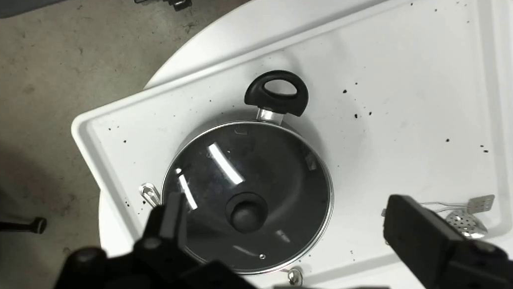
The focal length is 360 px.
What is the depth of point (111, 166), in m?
0.651
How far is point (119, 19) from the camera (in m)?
1.289
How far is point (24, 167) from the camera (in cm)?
155.3
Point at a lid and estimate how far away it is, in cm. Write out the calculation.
Pixel: (249, 174)
Opposite edges: (217, 127), (284, 265)
Span in the image = sqrt((284 - 217)^2 + (265 - 127)^2) = 153 px
True span ≈ 25.2 cm
Depth = focal length * true span / span in the image = 360 * 25.2 / 153 = 59.3 cm
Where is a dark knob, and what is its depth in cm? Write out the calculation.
Pixel: (249, 212)
Opposite edges: (233, 208), (262, 225)
Span in the image = sqrt((262 - 233)^2 + (225 - 208)^2) = 34 px
True span ≈ 4.4 cm
Depth = focal length * true span / span in the image = 360 * 4.4 / 34 = 46.6 cm
